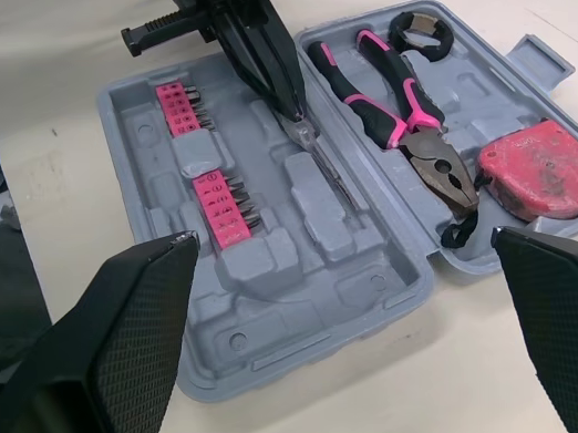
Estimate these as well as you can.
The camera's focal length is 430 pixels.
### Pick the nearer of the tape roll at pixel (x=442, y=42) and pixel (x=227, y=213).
pixel (x=227, y=213)

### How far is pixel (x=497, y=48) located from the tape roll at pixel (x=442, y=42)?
2.0 inches

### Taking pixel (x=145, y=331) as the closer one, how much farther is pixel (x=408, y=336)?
4.9 inches

